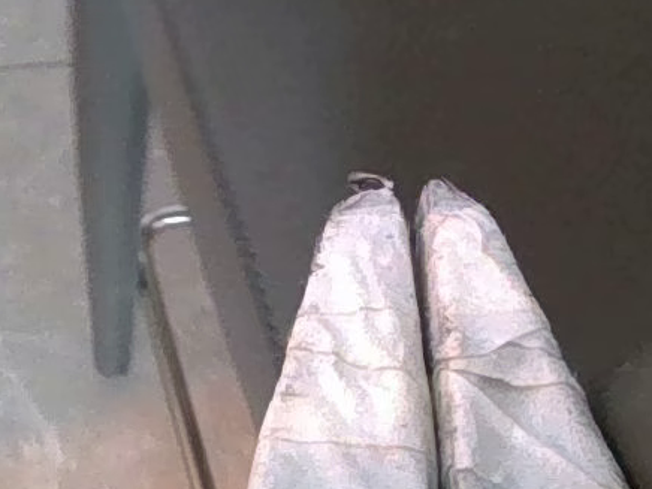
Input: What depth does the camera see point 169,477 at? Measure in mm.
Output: Approximately 796 millimetres.
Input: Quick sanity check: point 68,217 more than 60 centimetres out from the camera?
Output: Yes
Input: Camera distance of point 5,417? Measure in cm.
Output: Close to 80.4 centimetres.
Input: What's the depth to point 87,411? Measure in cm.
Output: It's about 81.8 centimetres away.
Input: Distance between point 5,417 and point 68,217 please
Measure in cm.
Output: Around 21.3 centimetres, point to point.
